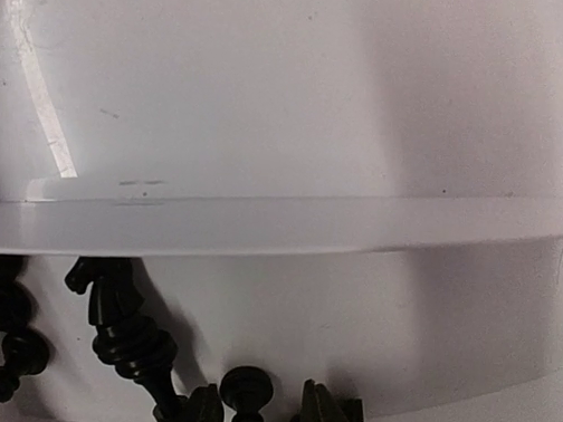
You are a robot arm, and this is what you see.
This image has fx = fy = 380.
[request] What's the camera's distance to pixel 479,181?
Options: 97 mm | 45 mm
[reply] 97 mm
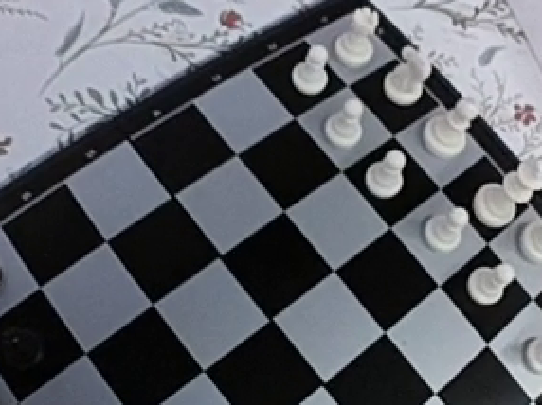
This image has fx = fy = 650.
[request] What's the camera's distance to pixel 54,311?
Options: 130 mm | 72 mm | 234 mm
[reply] 234 mm
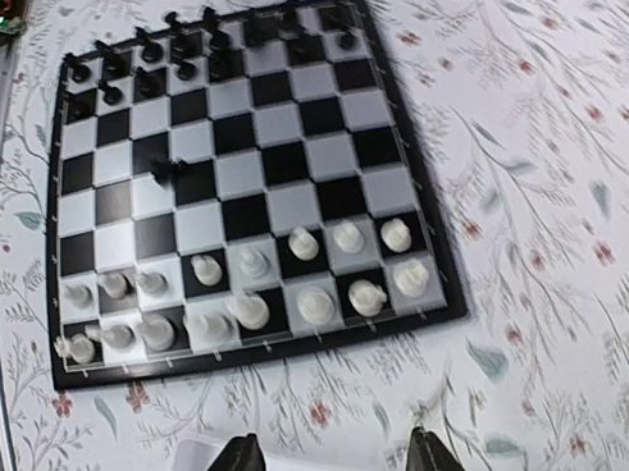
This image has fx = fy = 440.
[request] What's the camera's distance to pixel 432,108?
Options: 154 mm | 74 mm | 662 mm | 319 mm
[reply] 319 mm
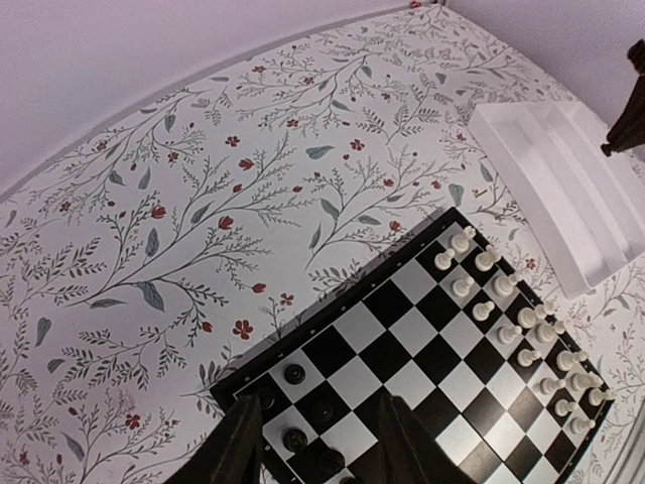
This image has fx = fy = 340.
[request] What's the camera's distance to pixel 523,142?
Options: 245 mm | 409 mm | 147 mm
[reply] 409 mm
